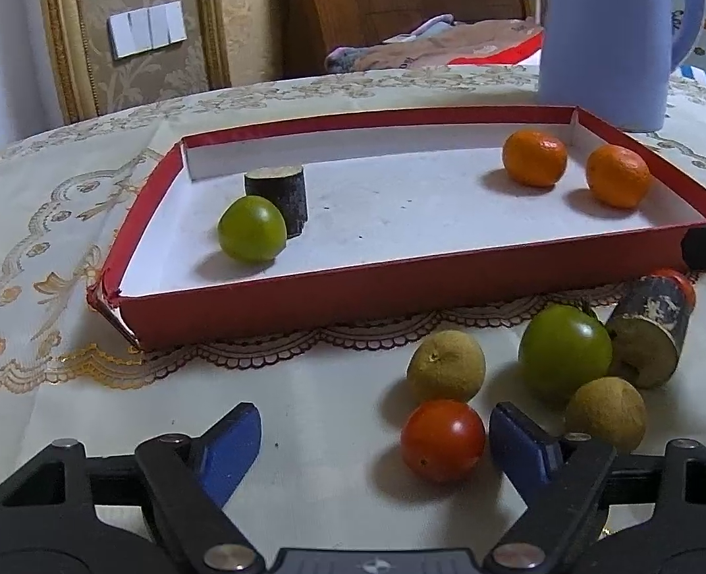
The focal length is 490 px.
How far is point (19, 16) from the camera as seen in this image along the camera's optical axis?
25.98 inches

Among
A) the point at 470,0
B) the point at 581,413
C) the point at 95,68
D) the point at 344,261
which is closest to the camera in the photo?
the point at 581,413

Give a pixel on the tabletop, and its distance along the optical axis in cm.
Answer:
(18, 383), 18.8 cm

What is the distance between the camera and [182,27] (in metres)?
0.884

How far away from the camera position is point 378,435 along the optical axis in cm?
16.2

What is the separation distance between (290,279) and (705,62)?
370.4cm

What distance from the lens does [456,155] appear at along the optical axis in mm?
349

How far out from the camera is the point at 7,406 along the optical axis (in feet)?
0.578

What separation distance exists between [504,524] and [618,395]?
0.054 meters

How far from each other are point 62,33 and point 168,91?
0.286 meters

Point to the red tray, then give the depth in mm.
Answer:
(315, 304), 194 mm

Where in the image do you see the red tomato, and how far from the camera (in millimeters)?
(443, 440), 137 millimeters

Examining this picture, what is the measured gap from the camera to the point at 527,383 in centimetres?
17.3

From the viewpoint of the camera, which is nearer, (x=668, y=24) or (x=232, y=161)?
(x=232, y=161)

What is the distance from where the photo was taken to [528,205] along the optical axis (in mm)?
284

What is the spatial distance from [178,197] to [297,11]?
1.037 metres

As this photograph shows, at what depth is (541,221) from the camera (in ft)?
0.880

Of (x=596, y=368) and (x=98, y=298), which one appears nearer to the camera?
(x=596, y=368)

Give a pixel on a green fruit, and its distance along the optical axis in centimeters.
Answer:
(565, 353), 15.5 centimeters

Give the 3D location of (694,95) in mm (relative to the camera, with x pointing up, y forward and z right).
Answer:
(294, 575, 514)

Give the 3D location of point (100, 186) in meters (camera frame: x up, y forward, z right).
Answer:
(0.083, 0.366, -0.210)
